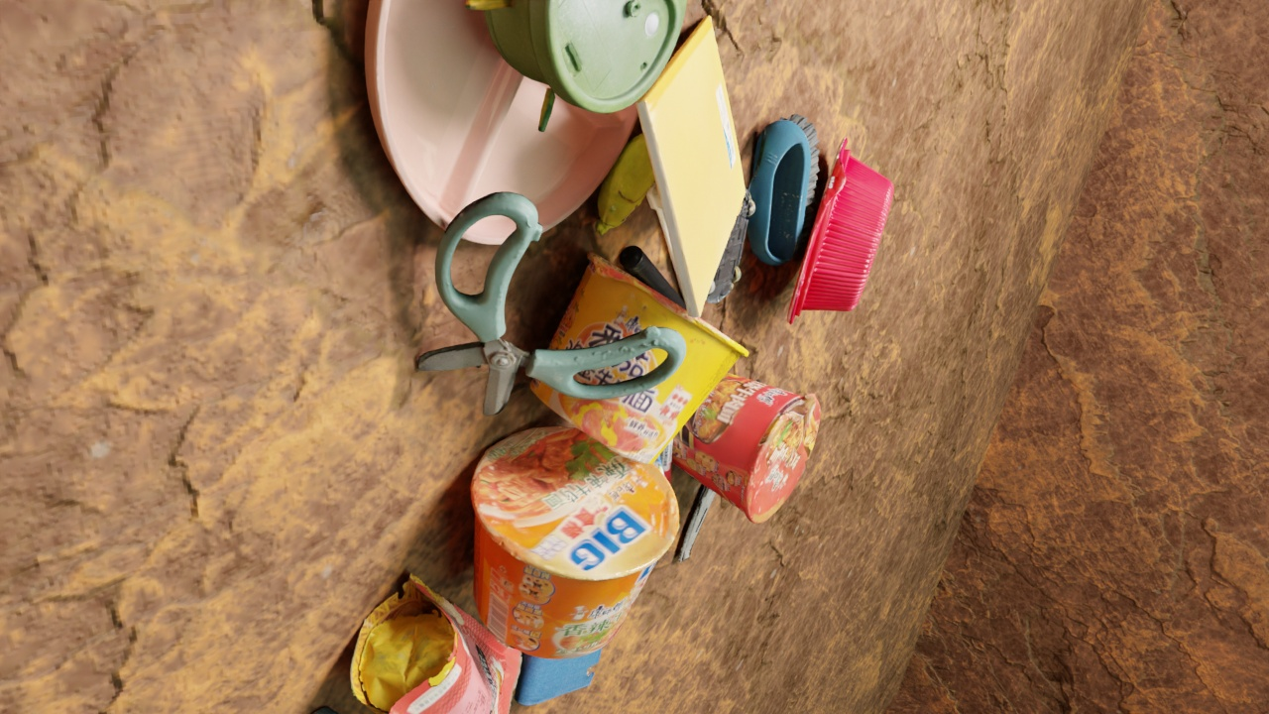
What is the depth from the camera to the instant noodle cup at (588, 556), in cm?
67.5
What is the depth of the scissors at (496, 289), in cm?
55.2
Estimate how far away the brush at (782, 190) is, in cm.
83.2
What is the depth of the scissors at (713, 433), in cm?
104.1
